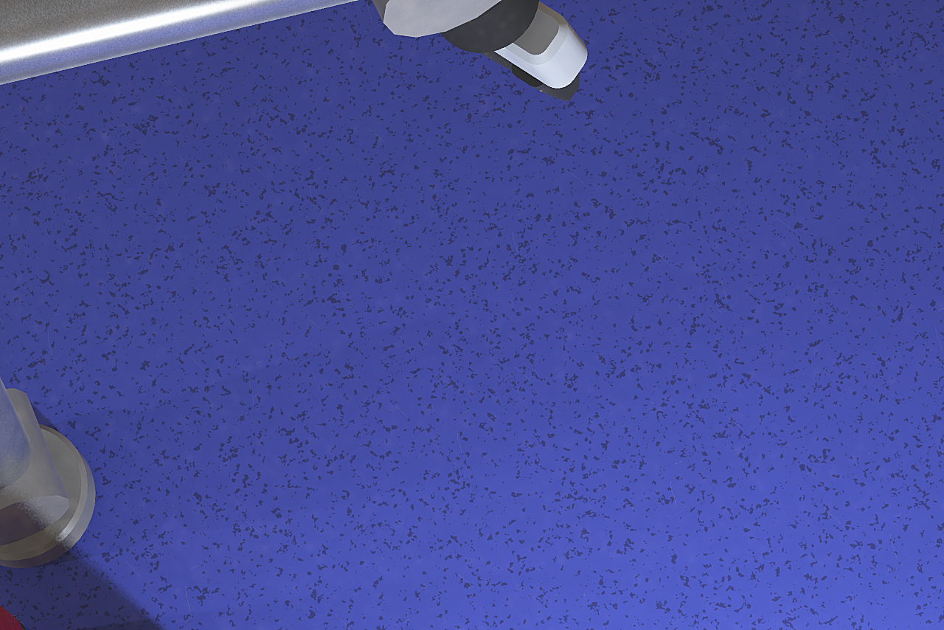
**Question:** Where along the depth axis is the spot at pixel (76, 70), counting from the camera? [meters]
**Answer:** The spot at pixel (76, 70) is at a depth of 1.96 m.

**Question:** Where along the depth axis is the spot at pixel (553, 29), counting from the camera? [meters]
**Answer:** The spot at pixel (553, 29) is at a depth of 1.39 m.

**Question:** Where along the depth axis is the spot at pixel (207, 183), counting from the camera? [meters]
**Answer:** The spot at pixel (207, 183) is at a depth of 1.92 m.

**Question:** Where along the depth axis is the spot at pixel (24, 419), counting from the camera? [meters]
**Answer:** The spot at pixel (24, 419) is at a depth of 1.74 m.

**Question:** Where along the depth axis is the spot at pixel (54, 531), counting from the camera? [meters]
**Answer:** The spot at pixel (54, 531) is at a depth of 1.80 m.

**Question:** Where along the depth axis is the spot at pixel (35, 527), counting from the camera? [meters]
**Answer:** The spot at pixel (35, 527) is at a depth of 1.76 m.

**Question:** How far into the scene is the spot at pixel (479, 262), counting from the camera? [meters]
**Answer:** From where the picture was taken, the spot at pixel (479, 262) is about 1.88 m away.

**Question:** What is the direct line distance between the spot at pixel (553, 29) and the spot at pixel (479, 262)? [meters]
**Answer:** Straight-line distance, the spot at pixel (553, 29) to the spot at pixel (479, 262): 0.51 m.

